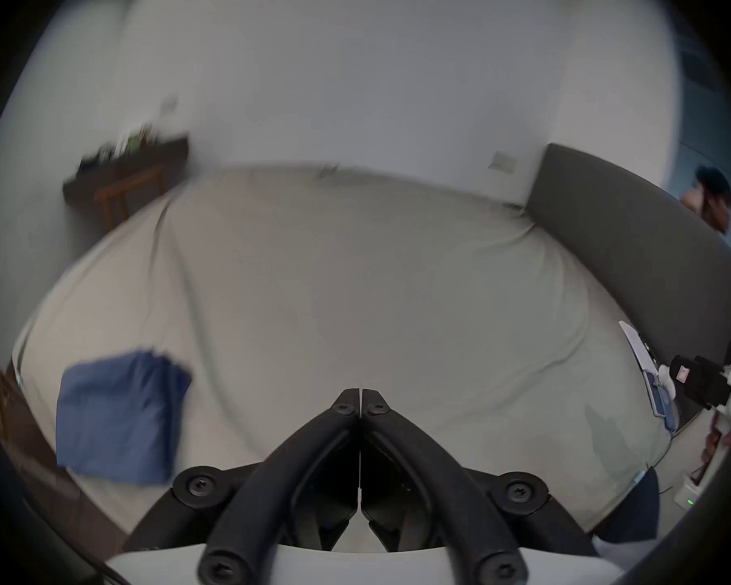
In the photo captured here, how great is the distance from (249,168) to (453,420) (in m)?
1.52

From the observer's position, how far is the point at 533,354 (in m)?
0.36

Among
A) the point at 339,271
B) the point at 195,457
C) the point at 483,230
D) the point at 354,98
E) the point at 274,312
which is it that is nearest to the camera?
the point at 195,457

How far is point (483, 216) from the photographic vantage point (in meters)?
0.93

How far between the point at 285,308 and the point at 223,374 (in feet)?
0.50

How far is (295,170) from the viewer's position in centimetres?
112.5

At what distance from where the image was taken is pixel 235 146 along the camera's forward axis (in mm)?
1082

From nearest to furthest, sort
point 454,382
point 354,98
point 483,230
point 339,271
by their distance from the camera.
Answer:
point 454,382
point 339,271
point 483,230
point 354,98

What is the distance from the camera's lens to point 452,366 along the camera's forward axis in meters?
0.33

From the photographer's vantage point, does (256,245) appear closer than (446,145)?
Yes

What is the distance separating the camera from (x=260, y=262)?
470mm

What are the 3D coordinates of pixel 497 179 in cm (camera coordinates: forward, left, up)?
(117.7, -81.8, 69.2)

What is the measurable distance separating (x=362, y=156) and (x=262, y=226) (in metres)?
0.85

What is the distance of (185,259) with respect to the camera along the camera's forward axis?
44.5 cm

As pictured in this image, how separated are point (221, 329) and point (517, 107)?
1665 millimetres

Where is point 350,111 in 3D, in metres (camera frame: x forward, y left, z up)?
(0.987, 0.075, 0.958)

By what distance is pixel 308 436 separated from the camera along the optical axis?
0.226 ft

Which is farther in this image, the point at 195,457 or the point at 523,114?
the point at 523,114

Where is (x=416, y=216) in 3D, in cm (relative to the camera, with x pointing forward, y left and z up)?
(78.1, -17.9, 26.6)

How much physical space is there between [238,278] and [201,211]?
0.47m

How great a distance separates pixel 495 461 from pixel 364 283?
1.240ft

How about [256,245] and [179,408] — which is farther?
[256,245]

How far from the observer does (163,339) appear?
28.2cm
